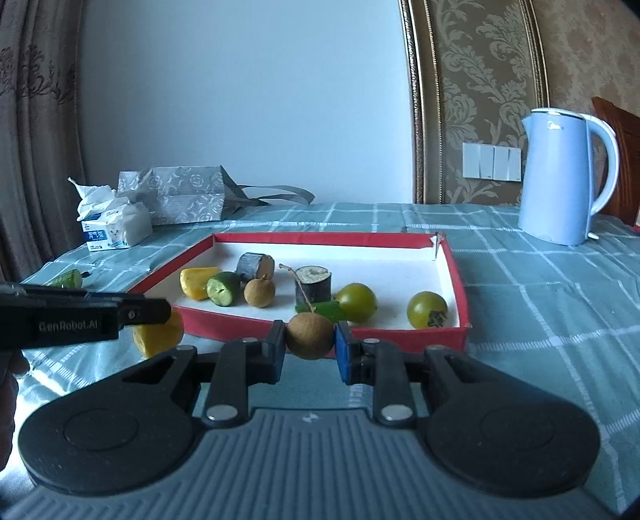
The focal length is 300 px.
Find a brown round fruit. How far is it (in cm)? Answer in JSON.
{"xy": [310, 331], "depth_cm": 12.7}
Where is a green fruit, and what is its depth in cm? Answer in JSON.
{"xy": [427, 309], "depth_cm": 22.0}
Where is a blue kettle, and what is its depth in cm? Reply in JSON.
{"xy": [559, 206], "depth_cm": 36.9}
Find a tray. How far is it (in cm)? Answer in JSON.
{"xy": [399, 266], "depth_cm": 34.7}
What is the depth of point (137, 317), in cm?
14.2
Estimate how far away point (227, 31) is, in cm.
68.9
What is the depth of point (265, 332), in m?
0.220
